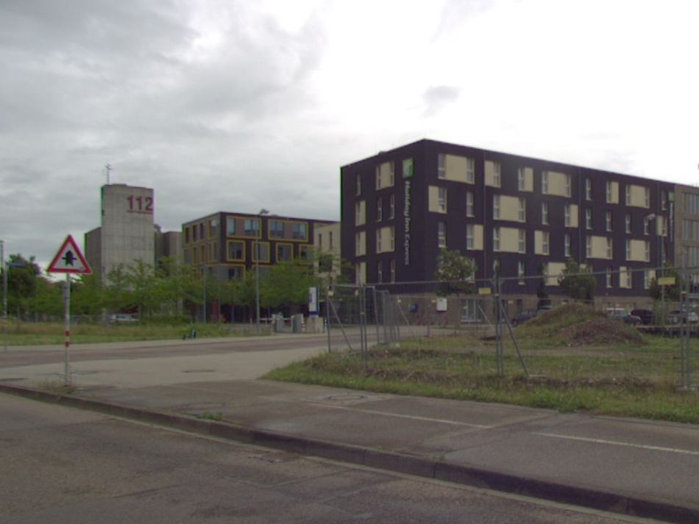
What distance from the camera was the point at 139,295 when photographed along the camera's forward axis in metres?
64.3

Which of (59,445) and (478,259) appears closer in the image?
(59,445)

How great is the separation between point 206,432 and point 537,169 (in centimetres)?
6691

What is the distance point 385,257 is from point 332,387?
5703cm

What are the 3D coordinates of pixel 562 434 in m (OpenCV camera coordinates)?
(2.47, 1.94, 8.19)

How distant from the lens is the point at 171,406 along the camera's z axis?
42.2ft

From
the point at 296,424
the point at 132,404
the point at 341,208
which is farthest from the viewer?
the point at 341,208

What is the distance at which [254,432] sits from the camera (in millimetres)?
9520

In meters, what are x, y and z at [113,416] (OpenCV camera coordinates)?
(-3.54, 2.31, 11.91)

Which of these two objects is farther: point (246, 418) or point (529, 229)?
point (529, 229)

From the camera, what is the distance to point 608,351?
27401 millimetres

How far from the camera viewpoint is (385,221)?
71.0 metres

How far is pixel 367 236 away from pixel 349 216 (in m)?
4.41

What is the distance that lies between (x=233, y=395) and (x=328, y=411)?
134 inches

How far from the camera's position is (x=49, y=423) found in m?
12.4

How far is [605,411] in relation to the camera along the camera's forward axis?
938 cm

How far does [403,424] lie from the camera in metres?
9.64

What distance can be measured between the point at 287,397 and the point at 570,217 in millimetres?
65670

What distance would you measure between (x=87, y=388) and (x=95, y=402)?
120 inches

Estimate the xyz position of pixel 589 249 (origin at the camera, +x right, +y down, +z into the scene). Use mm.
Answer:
(25482, -1484, 75574)

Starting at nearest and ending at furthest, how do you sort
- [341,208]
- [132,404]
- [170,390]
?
[132,404] → [170,390] → [341,208]

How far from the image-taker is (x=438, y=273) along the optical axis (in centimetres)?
5378

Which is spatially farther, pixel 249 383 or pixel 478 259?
pixel 478 259
